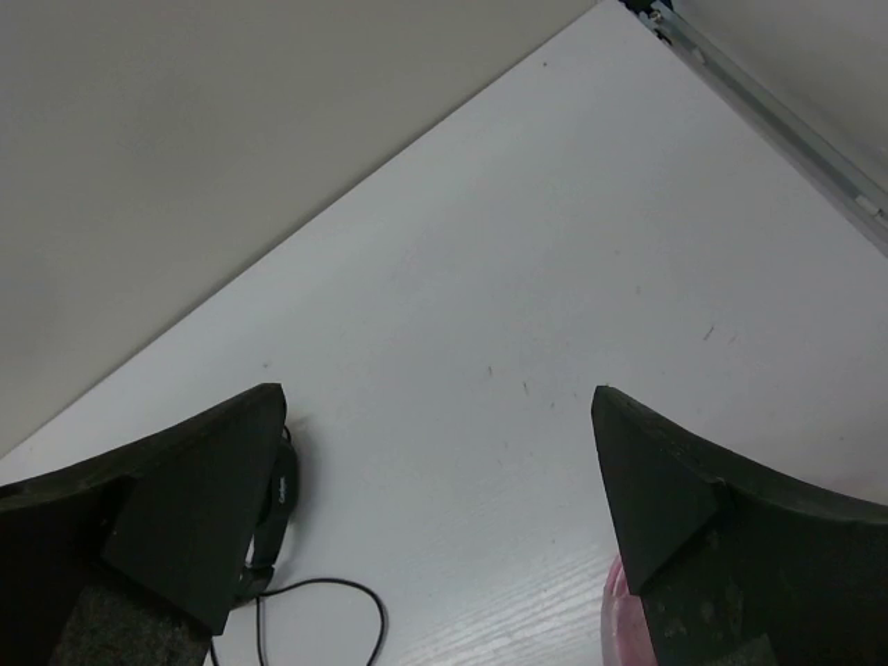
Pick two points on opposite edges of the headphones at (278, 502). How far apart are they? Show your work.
True span ≈ 14.0 cm
Endpoints: (250, 599), (294, 449)
Apparent span = √((294 − 250)² + (599 − 449)²) = 156 px
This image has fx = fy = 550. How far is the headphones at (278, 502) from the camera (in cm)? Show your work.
Distance from the camera = focal length × true span ÷ apparent span = 550 × 14.0 ÷ 156 = 49.4 cm
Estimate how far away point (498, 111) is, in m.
0.576
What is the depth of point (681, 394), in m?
0.400
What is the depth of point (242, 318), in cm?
65.7
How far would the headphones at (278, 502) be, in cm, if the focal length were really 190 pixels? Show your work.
Distance from the camera = focal length × true span ÷ apparent span = 190 × 14.0 ÷ 156 = 17.1 cm
